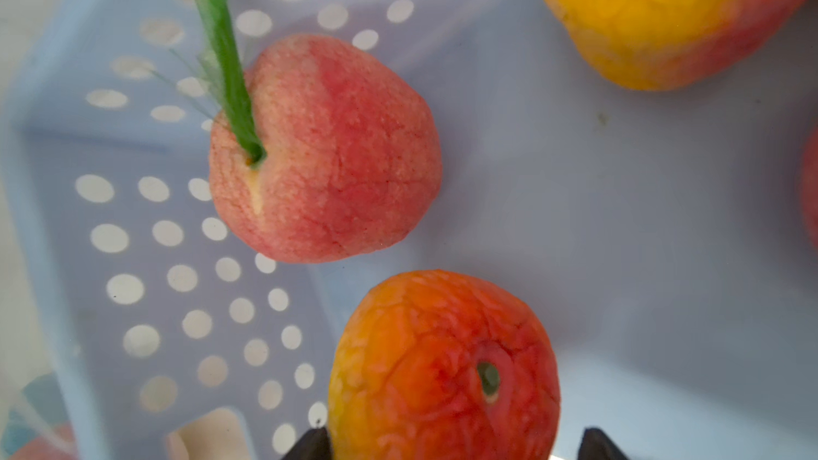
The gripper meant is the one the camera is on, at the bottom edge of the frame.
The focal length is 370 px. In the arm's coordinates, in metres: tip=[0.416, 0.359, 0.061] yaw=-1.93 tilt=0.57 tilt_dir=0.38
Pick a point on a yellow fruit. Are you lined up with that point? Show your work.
Yellow fruit: at (666, 1)
Spot straight below the gripper: (453, 454)
Error right in the picture: about 0.044 m
Error up in the picture: about 0.089 m
Picture right, in the arm's axes = (cos(yaw), sin(yaw)) = (cos(-1.93), sin(-1.93)) = (-0.352, -0.936)
Picture up, in the arm's axes = (-sin(yaw), cos(yaw)) = (0.936, -0.352)
Move = error right * picture right + error up * picture up = 0.044 * (-0.352, -0.936) + 0.089 * (0.936, -0.352) = (0.068, -0.073) m
Target = tip + move = (0.416, 0.359) + (0.068, -0.073) = (0.484, 0.286) m
Length of the move = sqrt(0.068^2 + (-0.073)^2) = 0.100 m
Lined up (within 0.02 m)? 0.100 >= 0.02, so no
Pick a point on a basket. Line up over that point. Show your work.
Basket: at (614, 202)
Spot straight below the gripper: (453, 454)
Error right in the picture: about 0.037 m
Error up in the picture: about 0.062 m
Picture right, in the arm's axes = (cos(yaw), sin(yaw)) = (cos(-1.93), sin(-1.93)) = (-0.352, -0.936)
Picture up, in the arm's axes = (-sin(yaw), cos(yaw)) = (0.936, -0.352)
Move = error right * picture right + error up * picture up = 0.037 * (-0.352, -0.936) + 0.062 * (0.936, -0.352) = (0.045, -0.056) m
Target = tip + move = (0.416, 0.359) + (0.045, -0.056) = (0.461, 0.303) m
Length of the move = sqrt(0.045^2 + (-0.056)^2) = 0.072 m
Lined up before moving (within 0.02 m)? 0.072 >= 0.02, so no
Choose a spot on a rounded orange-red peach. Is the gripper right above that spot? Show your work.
Rounded orange-red peach: at (443, 389)
Spot straight below the gripper: (453, 454)
Error right in the picture: about 0.005 m (measured parallel to the ground, though from here the point appears left of the landing spot)
Error up in the picture: about 0.023 m
Picture right, in the arm's axes = (cos(yaw), sin(yaw)) = (cos(-1.93), sin(-1.93)) = (-0.352, -0.936)
Picture up, in the arm's axes = (-sin(yaw), cos(yaw)) = (0.936, -0.352)
Move = error right * picture right + error up * picture up = 0.005 * (-0.352, -0.936) + 0.023 * (0.936, -0.352) = (0.020, -0.013) m
Target = tip + move = (0.416, 0.359) + (0.020, -0.013) = (0.436, 0.346) m
Length of the move = sqrt(0.020^2 + (-0.013)^2) = 0.024 m
Lined up (within 0.02 m)? 0.024 >= 0.02, so no
